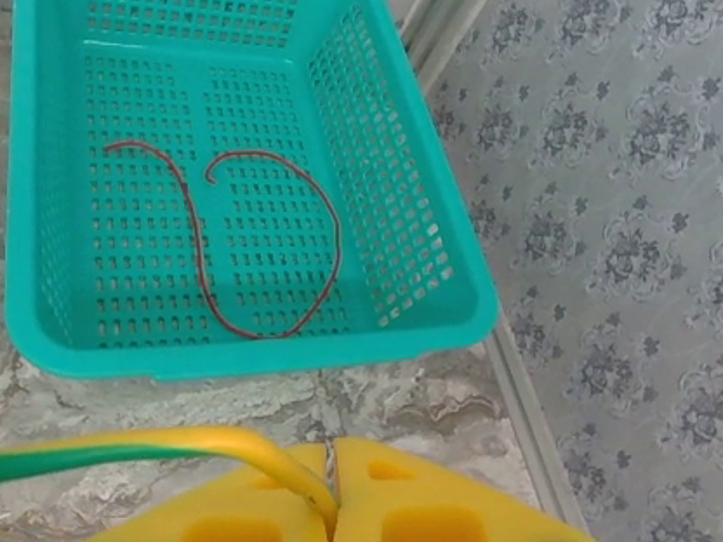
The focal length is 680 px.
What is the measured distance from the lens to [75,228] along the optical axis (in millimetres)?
432

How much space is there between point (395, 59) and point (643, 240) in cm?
21.4

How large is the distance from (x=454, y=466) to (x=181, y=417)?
181 millimetres

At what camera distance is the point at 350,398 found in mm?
455

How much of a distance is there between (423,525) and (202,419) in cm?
35.6

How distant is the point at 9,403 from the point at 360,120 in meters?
0.306

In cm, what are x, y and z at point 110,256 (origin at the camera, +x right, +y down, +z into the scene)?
(-16.4, -1.0, 43.4)

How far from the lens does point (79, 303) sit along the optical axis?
1.347 feet

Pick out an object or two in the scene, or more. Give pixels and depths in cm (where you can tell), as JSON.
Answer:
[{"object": "thin yellow-and-green wire", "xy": [25, 456]}, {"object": "teal perforated plastic basket", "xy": [390, 132], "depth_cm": 48.3}, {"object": "thin red wire", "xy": [198, 247]}]

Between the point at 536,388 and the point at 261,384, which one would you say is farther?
the point at 536,388

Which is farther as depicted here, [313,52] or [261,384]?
[313,52]

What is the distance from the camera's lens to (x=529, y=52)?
22.14 inches

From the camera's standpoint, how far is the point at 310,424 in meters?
0.436

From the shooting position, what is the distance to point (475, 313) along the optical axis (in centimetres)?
39.3

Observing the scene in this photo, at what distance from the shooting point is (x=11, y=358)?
38.3 centimetres

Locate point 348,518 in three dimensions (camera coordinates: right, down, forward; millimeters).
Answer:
(-1, 25, 72)

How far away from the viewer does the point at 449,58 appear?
66.3cm
